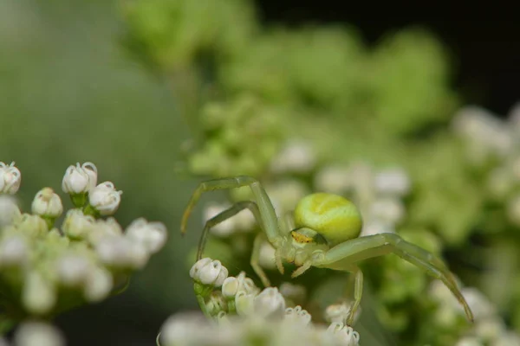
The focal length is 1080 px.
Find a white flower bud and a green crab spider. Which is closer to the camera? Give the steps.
White flower bud: pixel (38, 294), depth ≈ 7.4 cm
Green crab spider: pixel (318, 238), depth ≈ 9.7 cm
Depths: 7.4 < 9.7
Answer: white flower bud
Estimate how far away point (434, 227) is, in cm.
11.8
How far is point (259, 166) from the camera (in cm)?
11.4
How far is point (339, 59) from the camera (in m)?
0.144
